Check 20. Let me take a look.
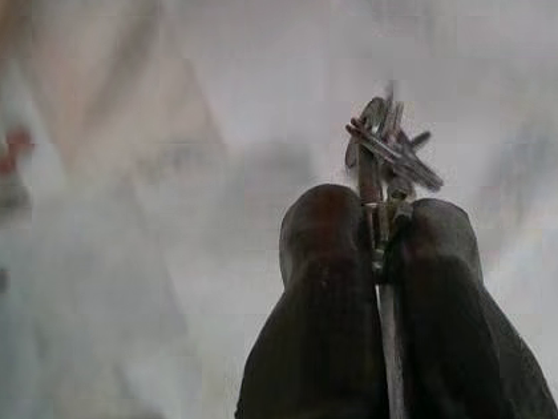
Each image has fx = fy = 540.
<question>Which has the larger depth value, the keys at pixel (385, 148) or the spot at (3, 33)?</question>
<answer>The spot at (3, 33).</answer>
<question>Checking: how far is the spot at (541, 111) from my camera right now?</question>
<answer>65.1 centimeters.</answer>
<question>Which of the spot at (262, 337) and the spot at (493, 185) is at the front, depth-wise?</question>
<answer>The spot at (262, 337).</answer>
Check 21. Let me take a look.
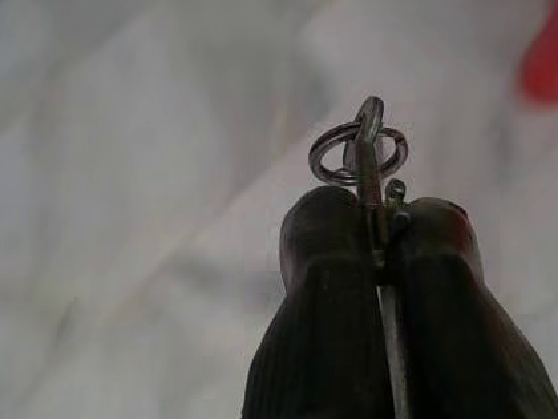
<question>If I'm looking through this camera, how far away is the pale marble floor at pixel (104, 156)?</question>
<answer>82.5 centimeters.</answer>
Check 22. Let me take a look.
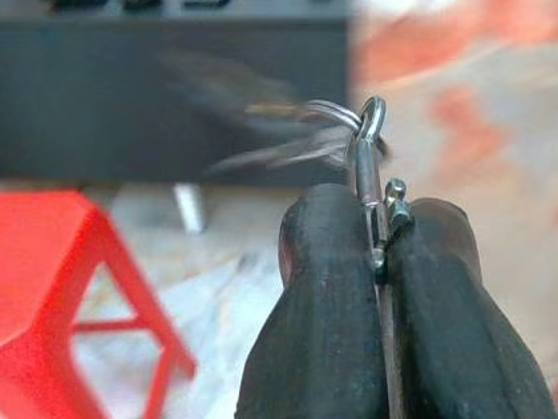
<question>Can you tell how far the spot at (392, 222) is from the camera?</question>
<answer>9.0 centimeters.</answer>
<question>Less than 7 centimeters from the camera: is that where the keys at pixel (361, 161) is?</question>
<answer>No.</answer>
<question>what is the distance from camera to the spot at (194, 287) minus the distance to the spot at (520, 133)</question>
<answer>96.4 centimeters.</answer>
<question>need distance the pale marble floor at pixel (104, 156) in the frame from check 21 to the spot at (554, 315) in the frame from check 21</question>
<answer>66.1 centimeters.</answer>
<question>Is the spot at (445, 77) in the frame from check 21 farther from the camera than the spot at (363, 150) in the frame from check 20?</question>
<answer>Yes.</answer>
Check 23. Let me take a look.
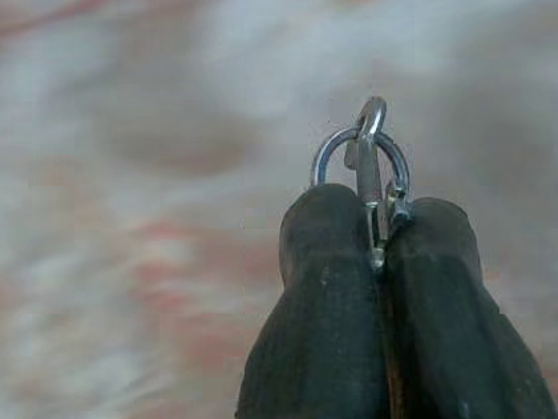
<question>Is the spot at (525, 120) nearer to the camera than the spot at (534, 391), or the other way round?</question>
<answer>The spot at (534, 391).</answer>
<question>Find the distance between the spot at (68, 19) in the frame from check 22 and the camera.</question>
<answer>90.8 centimeters.</answer>
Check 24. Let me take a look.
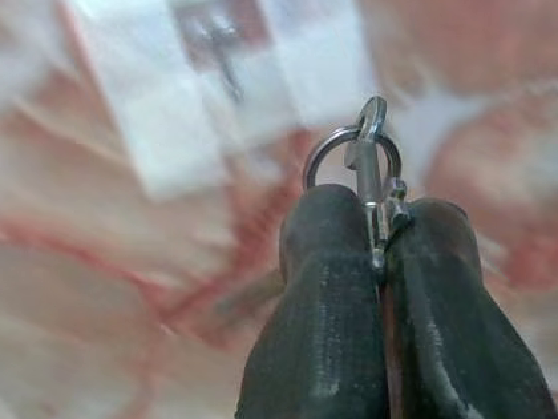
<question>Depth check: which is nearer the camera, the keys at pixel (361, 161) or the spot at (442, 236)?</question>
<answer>The spot at (442, 236).</answer>
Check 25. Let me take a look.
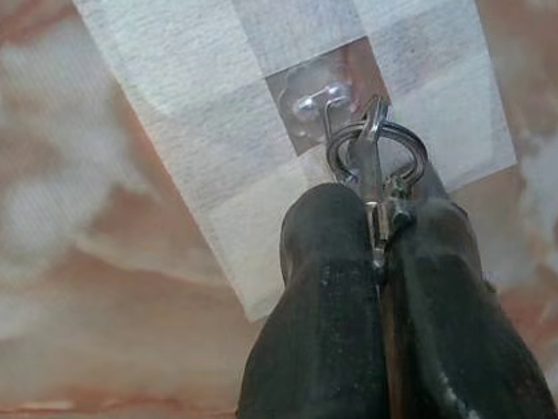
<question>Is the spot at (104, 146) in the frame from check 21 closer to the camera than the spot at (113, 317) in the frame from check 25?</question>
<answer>No.</answer>
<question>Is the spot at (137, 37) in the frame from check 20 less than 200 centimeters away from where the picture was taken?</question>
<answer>Yes.</answer>
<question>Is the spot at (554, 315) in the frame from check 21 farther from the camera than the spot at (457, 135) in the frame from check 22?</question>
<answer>Yes.</answer>
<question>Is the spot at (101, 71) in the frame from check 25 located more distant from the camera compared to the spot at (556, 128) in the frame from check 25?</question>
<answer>No.</answer>
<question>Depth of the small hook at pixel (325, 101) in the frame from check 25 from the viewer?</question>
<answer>13.8 centimeters.</answer>
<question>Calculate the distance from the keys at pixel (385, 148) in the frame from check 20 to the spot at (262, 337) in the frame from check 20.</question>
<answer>5.3 centimeters.</answer>
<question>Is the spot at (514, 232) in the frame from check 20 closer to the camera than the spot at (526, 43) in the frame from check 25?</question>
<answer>No.</answer>
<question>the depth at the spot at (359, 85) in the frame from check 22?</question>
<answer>21.7 centimeters.</answer>
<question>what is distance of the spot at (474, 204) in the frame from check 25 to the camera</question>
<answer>16.1 centimeters.</answer>
